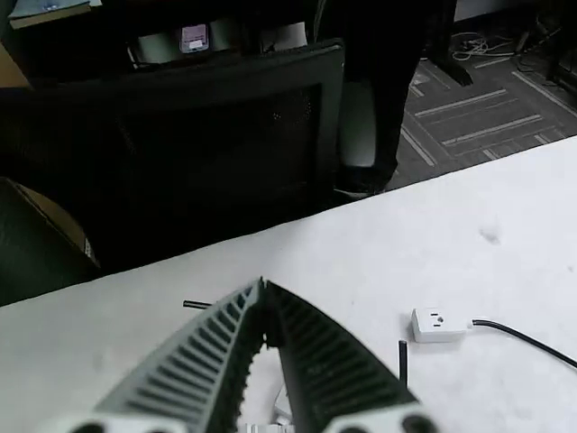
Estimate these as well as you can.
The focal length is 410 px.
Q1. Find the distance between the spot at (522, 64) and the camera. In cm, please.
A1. Approximately 199.0 centimeters

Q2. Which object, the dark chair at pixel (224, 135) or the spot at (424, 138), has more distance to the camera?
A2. The spot at (424, 138)

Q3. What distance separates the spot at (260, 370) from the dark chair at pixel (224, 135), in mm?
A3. Approximately 258 millimeters

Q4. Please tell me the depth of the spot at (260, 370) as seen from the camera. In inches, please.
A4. Approximately 15.5 inches

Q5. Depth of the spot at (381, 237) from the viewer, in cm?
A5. Approximately 48.2 centimeters

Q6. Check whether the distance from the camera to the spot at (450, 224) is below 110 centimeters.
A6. Yes

